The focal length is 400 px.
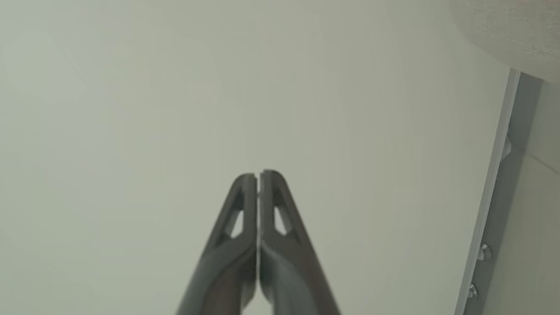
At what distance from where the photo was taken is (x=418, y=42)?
2.229ft

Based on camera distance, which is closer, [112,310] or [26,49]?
[26,49]

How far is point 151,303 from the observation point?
32.96 inches

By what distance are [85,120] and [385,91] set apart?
0.524 meters

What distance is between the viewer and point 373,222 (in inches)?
31.71

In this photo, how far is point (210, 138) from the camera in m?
0.711

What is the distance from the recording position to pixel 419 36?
676 mm

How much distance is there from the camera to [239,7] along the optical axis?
2.078 ft

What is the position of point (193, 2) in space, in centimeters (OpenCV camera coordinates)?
(-13.7, -24.7, 62.4)

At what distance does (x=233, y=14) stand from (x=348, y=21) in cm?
18.7

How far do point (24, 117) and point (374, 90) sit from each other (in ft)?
1.994

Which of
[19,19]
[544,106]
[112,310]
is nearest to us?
[19,19]

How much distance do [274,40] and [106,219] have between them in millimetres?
460

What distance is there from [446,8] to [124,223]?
26.91 inches

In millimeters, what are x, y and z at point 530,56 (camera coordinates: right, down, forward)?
(175, -71, 289)

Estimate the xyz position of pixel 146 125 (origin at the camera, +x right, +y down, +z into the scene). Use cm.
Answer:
(-23.5, -5.7, 69.1)

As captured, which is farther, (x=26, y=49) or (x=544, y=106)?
(x=544, y=106)

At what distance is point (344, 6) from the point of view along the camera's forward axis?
64.7 centimetres

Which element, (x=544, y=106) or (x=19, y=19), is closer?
(x=19, y=19)

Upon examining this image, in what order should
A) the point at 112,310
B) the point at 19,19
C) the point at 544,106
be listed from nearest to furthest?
the point at 19,19
the point at 544,106
the point at 112,310

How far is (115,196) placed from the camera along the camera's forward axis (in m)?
0.736

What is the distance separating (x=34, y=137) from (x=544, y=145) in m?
0.909

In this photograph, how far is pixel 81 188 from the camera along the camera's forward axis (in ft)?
2.376
